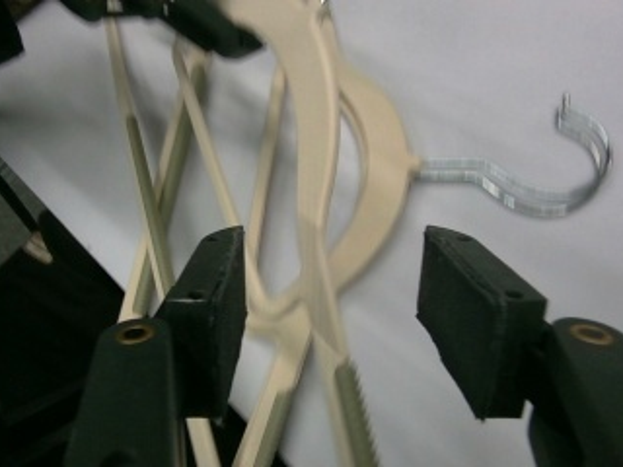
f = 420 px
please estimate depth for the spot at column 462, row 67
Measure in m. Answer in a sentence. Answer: Relative to the camera, the spot at column 462, row 67 sits at a depth of 0.215m.
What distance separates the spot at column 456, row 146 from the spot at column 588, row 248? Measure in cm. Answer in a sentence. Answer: Measured point to point, the spot at column 456, row 146 and the spot at column 588, row 248 are 6.8cm apart.
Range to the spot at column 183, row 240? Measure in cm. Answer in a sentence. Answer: The estimated depth of the spot at column 183, row 240 from the camera is 20.9cm.
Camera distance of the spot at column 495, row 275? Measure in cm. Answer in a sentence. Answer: The spot at column 495, row 275 has a depth from the camera of 7.8cm.
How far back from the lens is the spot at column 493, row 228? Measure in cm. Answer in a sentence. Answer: The spot at column 493, row 228 lies at roughly 17.8cm from the camera.
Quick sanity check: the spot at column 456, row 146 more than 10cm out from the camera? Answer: Yes
